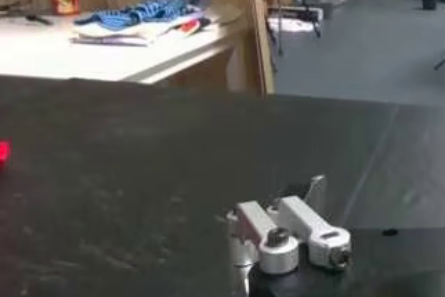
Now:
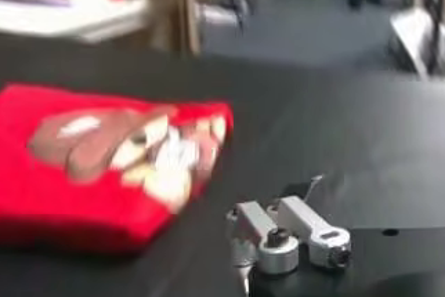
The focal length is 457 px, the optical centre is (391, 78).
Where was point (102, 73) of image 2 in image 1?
[167, 126]
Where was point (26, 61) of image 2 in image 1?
[97, 115]
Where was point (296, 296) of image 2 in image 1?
on the gripper
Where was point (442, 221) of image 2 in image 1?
out of view
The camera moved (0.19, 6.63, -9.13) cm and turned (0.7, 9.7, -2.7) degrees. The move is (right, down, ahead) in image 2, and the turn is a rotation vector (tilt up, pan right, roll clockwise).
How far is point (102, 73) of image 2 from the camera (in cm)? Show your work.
Match in image 1: (167, 126)
Lens distortion: small
Corrected for the turn = (167, 126) rotated by (-0.7, -9.7, 2.7) degrees = (58, 123)
Shift in y = 123 - 73 = 50 px
Pixels from centre = 123 - 78 = 45 px
Depth = (focal length * move down - pixels from centre * move ahead) / shift = (457 * 6.63 - 45 * (-9.13)) / 50 = (3029.91 - (-410.85)) / 50 = 3440.76 / 50 = 68.8 cm
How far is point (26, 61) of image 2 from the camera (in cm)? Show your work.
Match in image 1: (97, 115)
Lens distortion: too large to triangulate
Estimated depth ≈ 69.5 cm
